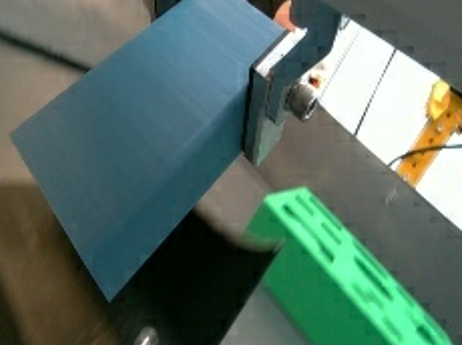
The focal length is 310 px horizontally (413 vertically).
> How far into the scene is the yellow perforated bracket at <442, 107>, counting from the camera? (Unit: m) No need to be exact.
0.52 metres
